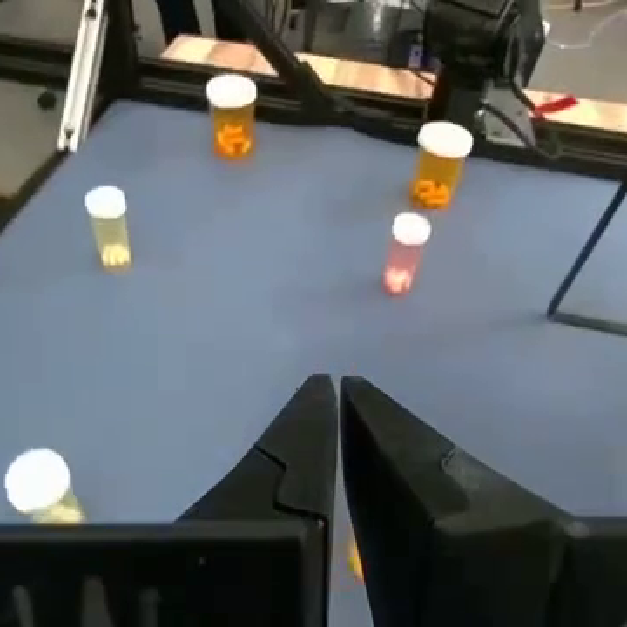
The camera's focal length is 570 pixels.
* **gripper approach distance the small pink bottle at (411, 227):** 12.1 inches
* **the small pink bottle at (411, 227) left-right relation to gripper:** right
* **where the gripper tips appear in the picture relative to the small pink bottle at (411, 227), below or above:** below
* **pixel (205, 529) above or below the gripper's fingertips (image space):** below
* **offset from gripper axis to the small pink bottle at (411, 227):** 2.9 inches to the right and 1.2 inches down
